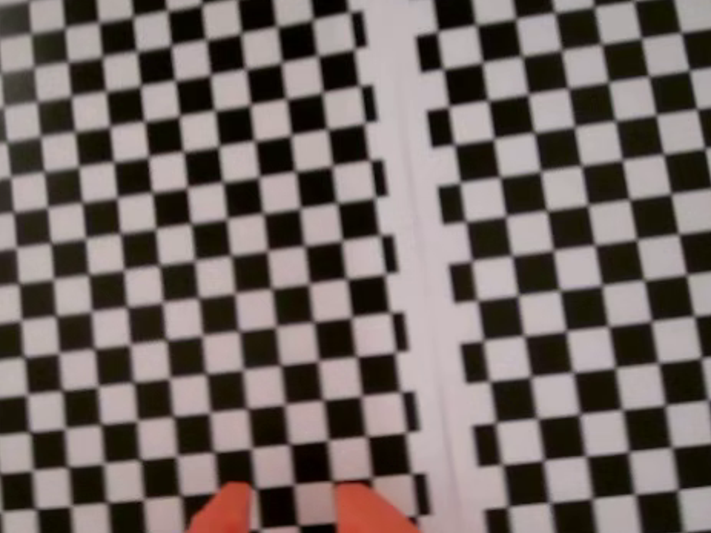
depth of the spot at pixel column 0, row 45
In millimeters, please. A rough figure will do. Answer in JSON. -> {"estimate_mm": 102}
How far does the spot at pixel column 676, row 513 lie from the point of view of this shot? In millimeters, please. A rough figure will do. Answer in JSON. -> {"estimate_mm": 101}
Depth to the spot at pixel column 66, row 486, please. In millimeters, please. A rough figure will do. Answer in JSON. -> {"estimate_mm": 102}
